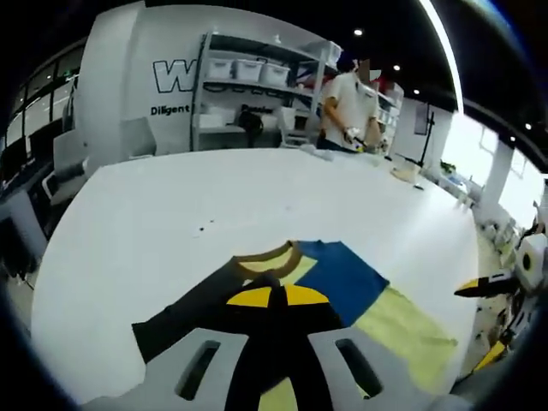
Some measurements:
Camera distance of the brown collar at <267, 259>, in m? Reply in plain English.

Maybe 0.31 meters.

Find the depth of the spot at <213, 261>. Give it in m. Reply in plain English.

Depth: 0.29 meters.

Tell me: the spot at <410, 137> or the spot at <175, 109>, which is nearer the camera? Reply in plain English.

I'd say the spot at <175, 109>.

how far the spot at <225, 73> from the brown collar at <267, 259>
Give it in m. Reply in plain English.

Just about 2.00 meters.

please estimate depth for the spot at <158, 144>
Give it in m. Reply in plain English.

Looks like 1.93 meters.

Determine whether the spot at <314, 209> is positioned farther from the camera than the spot at <399, 128>.

nope

What's the z-distance of the spot at <225, 73> from the camera, in m? Reply in plain English.

1.51 meters from the camera.

